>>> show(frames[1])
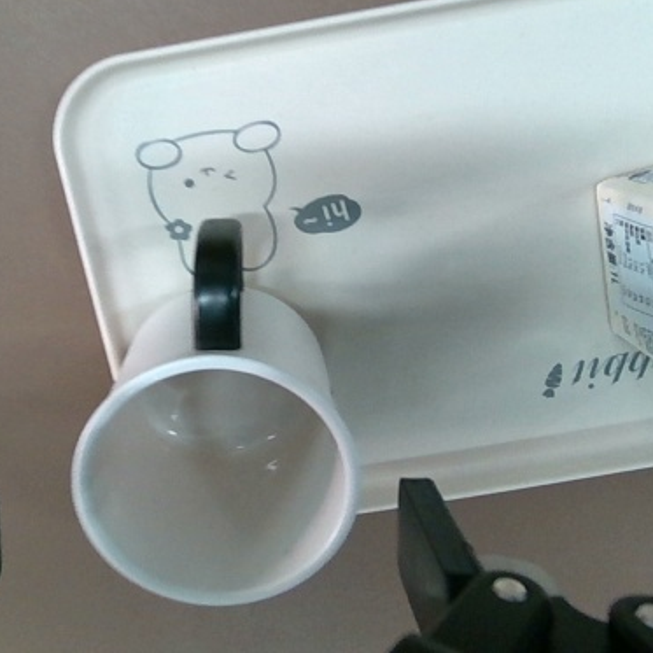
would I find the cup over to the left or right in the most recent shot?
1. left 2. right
1.
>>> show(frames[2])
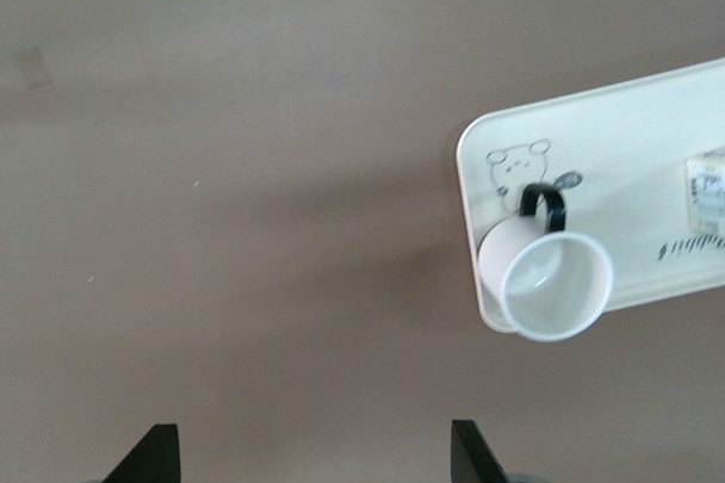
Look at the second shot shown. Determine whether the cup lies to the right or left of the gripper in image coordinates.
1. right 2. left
1.
